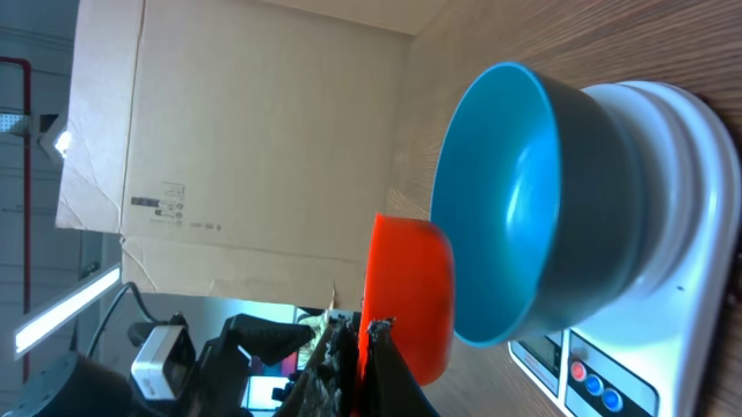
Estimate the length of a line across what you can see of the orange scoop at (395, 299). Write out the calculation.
True span ≈ 2.8 cm
Edge pixels: (364, 296), (453, 305)
Apparent span = √((453 - 364)² + (305 - 296)²) = 89 px
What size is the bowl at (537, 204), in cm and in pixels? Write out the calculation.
True span ≈ 14.6 cm
Edge pixels: (508, 63), (563, 328)
Apparent span = √((563 - 508)² + (328 - 63)²) = 271 px
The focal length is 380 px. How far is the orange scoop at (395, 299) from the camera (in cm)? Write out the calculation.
Distance = focal length × true span / apparent span = 380 × 2.8 / 89 = 12.0 cm
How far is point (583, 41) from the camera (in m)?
0.304
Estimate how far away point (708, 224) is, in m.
0.175
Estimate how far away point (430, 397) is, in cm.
53.9
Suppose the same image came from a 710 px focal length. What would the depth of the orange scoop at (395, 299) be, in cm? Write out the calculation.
Distance = focal length × true span / apparent span = 710 × 2.8 / 89 = 22.3 cm
